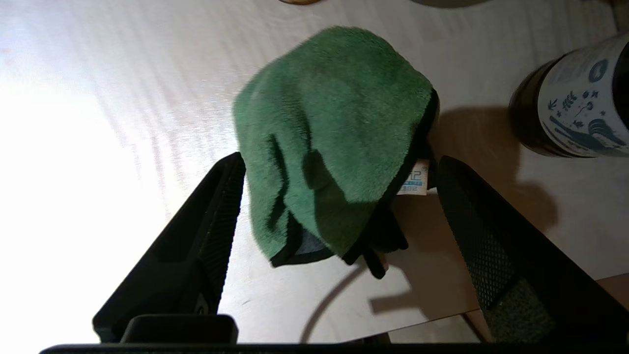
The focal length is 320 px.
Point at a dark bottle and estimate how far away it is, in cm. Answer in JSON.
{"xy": [575, 98], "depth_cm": 15.8}
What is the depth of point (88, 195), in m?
0.272
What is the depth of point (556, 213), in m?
0.234
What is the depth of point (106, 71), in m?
0.265
